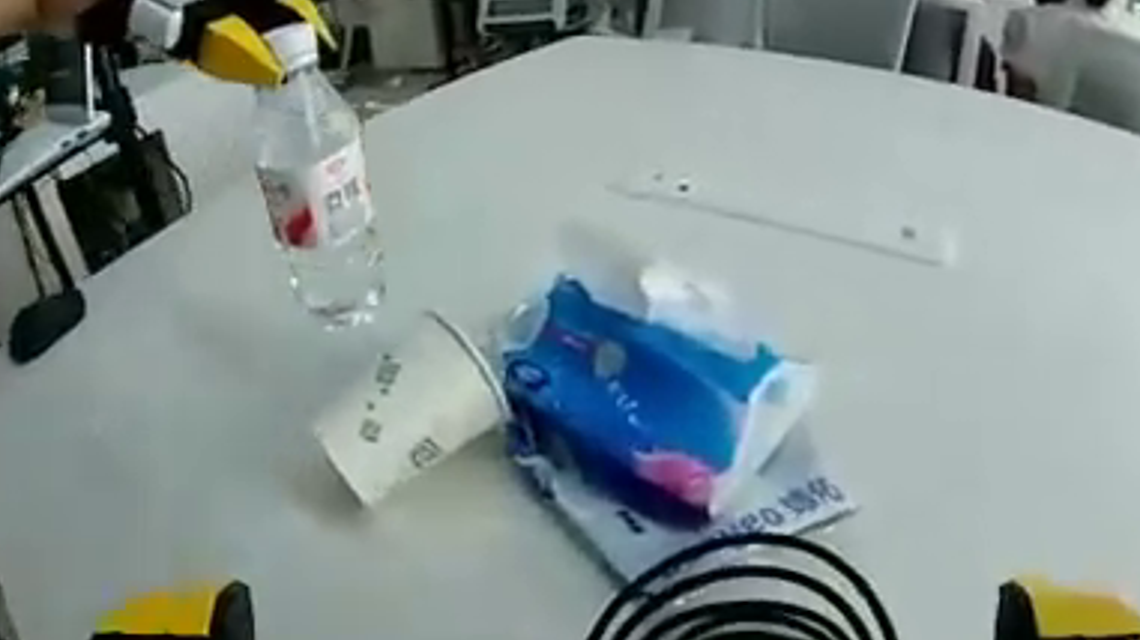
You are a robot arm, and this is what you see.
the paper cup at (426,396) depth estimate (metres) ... 0.275
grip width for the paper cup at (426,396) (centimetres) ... 5.6
